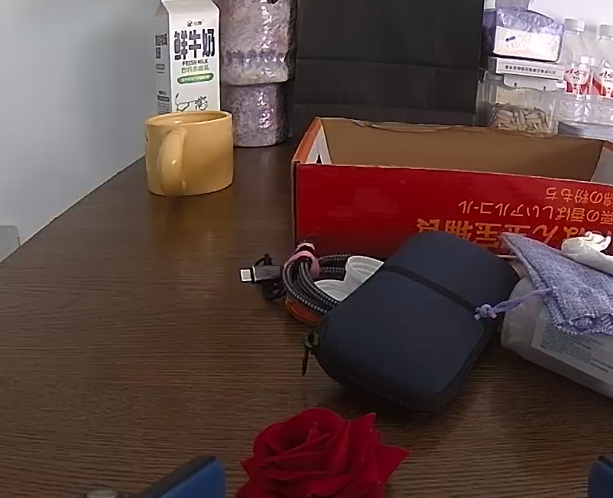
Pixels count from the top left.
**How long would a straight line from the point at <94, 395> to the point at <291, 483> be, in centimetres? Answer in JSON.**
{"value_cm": 14.0}

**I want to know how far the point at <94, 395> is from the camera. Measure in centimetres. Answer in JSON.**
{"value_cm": 27.4}

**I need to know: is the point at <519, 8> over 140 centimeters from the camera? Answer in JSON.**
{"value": false}

